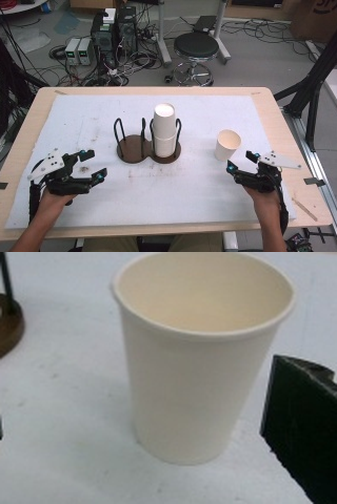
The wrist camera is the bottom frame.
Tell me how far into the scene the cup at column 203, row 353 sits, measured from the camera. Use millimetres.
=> 146 millimetres, roughly.
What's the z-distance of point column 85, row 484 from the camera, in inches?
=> Somewhere near 7.2 inches.
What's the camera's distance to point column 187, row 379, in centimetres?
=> Around 15.6 centimetres.
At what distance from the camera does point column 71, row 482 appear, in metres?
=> Somewhere near 0.184 metres.
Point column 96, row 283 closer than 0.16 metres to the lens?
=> no
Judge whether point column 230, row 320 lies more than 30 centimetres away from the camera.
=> no
